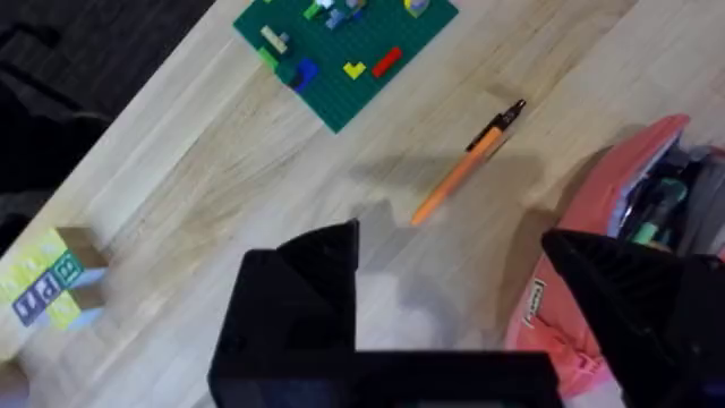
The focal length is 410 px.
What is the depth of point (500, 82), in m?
0.375
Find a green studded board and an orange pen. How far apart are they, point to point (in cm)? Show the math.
Green studded board: pixel (383, 27), depth ≈ 39.4 cm
Orange pen: pixel (482, 145), depth ≈ 36.7 cm
Gap in the image plane ≈ 14.5 cm
Depth gap = 39.4 − 36.7 = 2.7 cm
Total distance = √(gap in the image plane² + depth gap²) = √(14.5² + 2.7²) = 14.7 cm
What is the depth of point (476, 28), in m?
0.382
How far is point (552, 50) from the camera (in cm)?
36.9
